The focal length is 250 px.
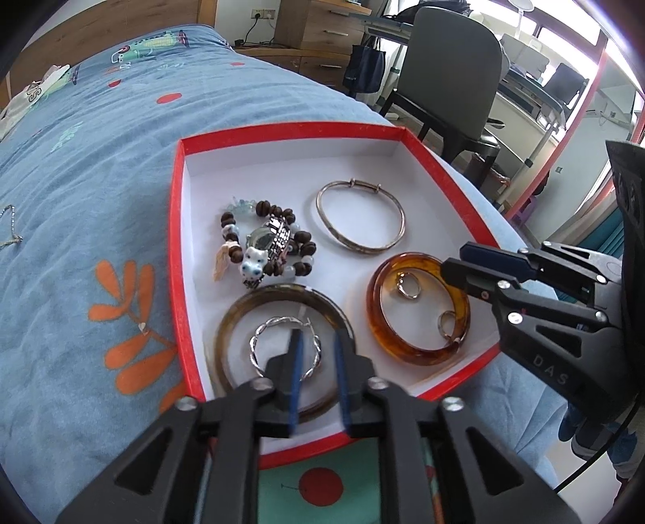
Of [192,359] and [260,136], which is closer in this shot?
[192,359]

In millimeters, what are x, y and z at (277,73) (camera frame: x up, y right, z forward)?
(425, -91, 401)

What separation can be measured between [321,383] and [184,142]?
18.5 cm

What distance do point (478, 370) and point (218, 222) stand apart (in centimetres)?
18.3

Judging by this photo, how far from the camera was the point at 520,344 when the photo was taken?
0.071 m

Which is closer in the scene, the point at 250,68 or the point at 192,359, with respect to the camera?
the point at 192,359

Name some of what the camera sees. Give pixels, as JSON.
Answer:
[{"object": "twisted silver hoop", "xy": [266, 329]}]

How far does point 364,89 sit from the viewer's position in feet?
4.119

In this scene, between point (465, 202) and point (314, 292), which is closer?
point (314, 292)

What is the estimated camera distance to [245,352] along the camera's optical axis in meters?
0.120

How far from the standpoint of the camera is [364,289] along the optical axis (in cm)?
15.2

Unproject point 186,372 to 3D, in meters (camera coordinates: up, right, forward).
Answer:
(-0.040, -0.053, 0.082)

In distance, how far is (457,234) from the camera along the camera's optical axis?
18.0 centimetres

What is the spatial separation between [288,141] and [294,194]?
0.154 ft

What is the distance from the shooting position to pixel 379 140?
0.676ft

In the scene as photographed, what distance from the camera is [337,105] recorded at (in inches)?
11.89

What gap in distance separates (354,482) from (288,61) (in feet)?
5.619

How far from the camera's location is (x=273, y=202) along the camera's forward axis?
0.173 meters
